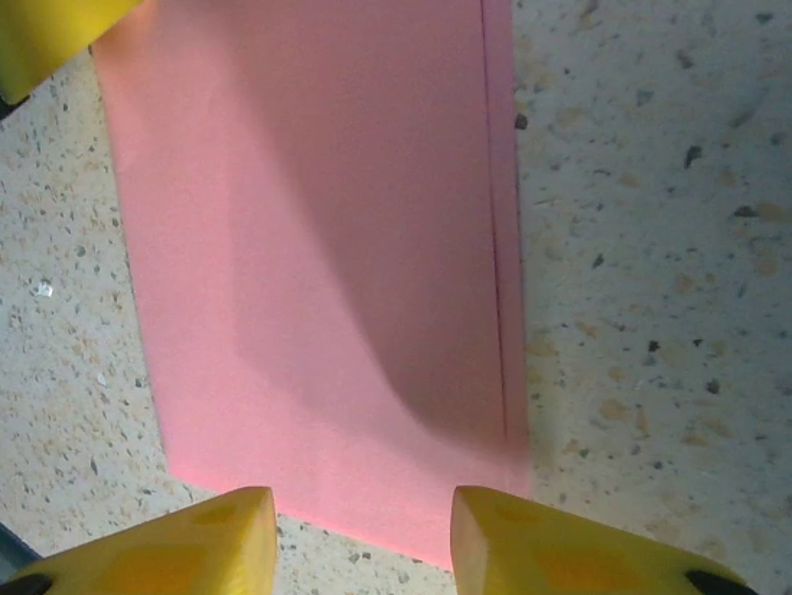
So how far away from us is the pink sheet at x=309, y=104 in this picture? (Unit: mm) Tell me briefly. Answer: Looks like 99 mm.
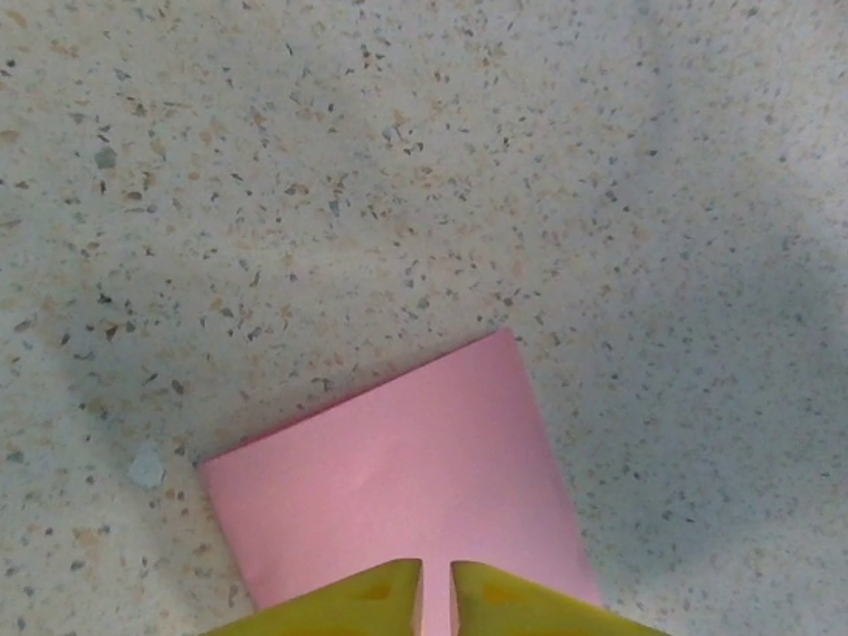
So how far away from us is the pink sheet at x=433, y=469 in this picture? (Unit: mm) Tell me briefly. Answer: Looks like 172 mm.
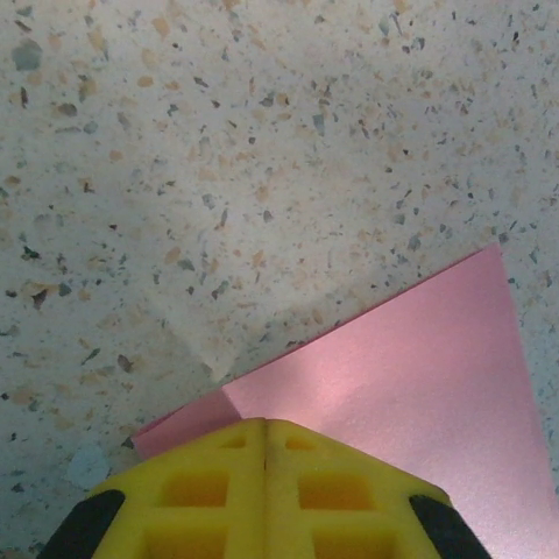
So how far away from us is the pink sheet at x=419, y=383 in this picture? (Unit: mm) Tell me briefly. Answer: Looks like 109 mm.
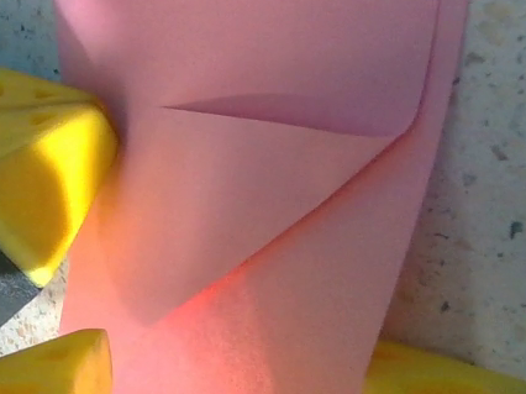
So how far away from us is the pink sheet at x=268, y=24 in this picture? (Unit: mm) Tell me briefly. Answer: Looks like 91 mm.
